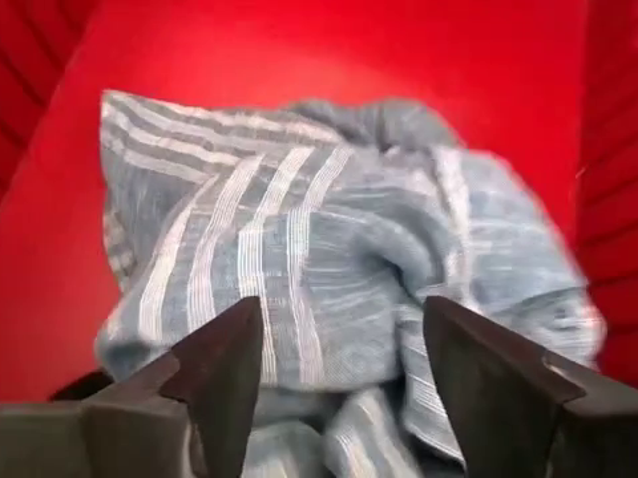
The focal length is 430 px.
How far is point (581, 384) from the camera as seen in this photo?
2.49 inches

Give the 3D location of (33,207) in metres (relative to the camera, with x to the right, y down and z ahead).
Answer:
(-0.190, -0.021, 0.278)

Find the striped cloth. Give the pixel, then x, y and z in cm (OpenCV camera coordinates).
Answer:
[313, 252], at (-0.2, 0.5, 16.5)

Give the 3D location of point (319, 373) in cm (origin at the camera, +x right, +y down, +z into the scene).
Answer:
(0.0, 4.9, 15.6)

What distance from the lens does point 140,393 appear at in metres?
0.060

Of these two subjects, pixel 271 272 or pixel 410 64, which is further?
pixel 410 64

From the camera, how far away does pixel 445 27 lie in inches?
13.85

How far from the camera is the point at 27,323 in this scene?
0.251 metres

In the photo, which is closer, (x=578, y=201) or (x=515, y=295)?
(x=515, y=295)

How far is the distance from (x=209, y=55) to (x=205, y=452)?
317 millimetres

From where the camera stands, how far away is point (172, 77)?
0.317 metres

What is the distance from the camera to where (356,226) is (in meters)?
0.168

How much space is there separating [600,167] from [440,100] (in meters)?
0.120

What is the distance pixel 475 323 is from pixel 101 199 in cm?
26.3

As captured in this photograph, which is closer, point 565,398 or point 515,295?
point 565,398

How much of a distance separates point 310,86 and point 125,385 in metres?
0.294

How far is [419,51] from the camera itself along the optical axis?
342mm

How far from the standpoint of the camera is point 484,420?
77 millimetres
